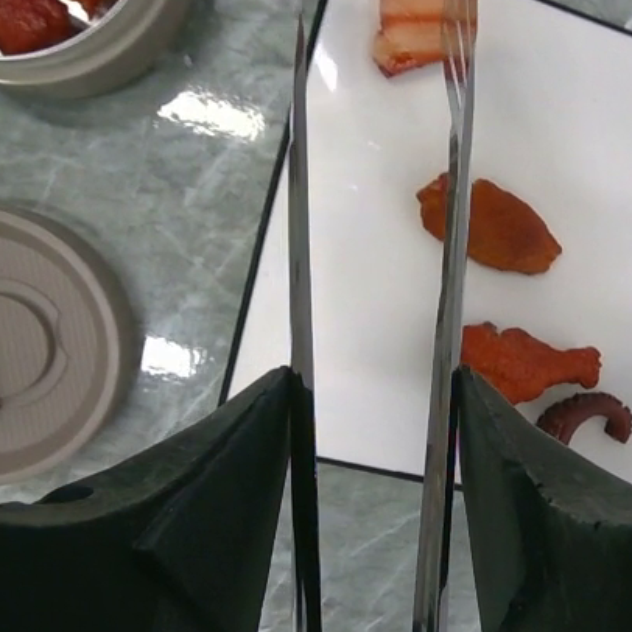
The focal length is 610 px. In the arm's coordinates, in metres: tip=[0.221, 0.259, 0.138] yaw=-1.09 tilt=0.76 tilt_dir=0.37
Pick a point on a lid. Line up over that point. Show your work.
Lid: at (11, 340)
Where the gripper would land: (355, 320)
Gap right in the picture ≈ -0.138 m
Gap up in the picture ≈ -0.006 m
Picture right, in the arm's axes = (cos(yaw), sin(yaw)) = (cos(-1.09), sin(-1.09)) = (0.462, -0.887)
Picture up, in the arm's axes = (-sin(yaw), cos(yaw)) = (0.887, 0.462)
Move = gap right * picture right + gap up * picture up = -0.138 * (0.462, -0.887) + (-0.006) * (0.887, 0.462) = (-0.069, 0.120) m
New position = tip + move = (0.221, 0.259) + (-0.069, 0.120) = (0.152, 0.379) m
Distance to move = sqrt((-0.069)^2 + 0.120^2) = 0.138 m
Lined up already (within 0.02 m)? 0.138 >= 0.02, so no
